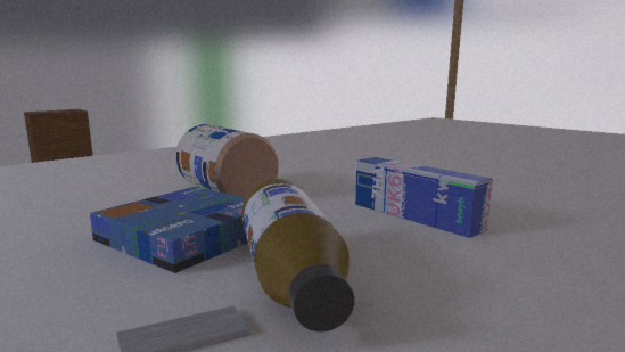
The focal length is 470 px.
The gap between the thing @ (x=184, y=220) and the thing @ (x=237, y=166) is 1.0 cm.
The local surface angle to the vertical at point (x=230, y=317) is 90 degrees.
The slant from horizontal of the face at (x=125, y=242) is 90 degrees.
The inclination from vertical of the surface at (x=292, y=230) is 59 degrees.
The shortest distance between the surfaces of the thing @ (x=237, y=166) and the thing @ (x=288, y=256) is 10.0 cm.
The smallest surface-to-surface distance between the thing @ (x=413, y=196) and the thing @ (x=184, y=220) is 11.1 cm.
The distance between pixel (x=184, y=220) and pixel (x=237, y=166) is 11.7 cm.
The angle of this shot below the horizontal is 13 degrees.
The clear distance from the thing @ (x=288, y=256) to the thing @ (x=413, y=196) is 10.7 cm.
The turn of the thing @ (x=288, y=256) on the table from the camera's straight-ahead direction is 13 degrees.
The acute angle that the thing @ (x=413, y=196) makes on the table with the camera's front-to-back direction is 42 degrees.
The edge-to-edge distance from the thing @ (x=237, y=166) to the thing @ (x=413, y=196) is 8.1 cm.
